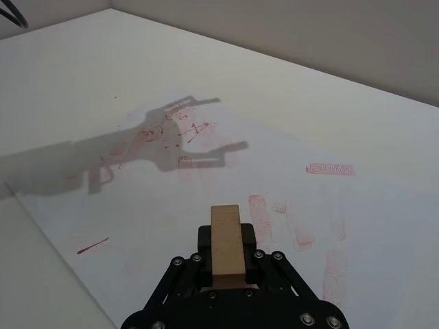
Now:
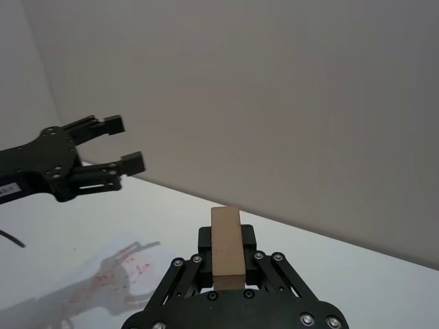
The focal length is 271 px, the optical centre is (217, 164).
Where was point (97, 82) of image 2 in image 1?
out of view
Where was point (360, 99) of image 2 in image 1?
out of view
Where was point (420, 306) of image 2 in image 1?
out of view
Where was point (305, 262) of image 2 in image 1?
[434, 144]
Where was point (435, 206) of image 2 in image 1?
out of view
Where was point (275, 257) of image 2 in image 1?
on the gripper
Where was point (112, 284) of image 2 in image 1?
[161, 139]
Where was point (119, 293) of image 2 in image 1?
[169, 150]
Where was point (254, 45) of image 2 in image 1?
out of view
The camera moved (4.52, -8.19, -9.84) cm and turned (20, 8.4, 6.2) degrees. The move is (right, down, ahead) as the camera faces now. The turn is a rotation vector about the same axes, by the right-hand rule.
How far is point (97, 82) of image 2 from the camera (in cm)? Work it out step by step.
In image 1: out of view, so can't triangulate
Depth by eye ~ 55.3 cm
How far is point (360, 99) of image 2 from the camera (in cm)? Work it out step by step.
In image 1: out of view, so can't triangulate
Depth by eye ~ 30.7 cm
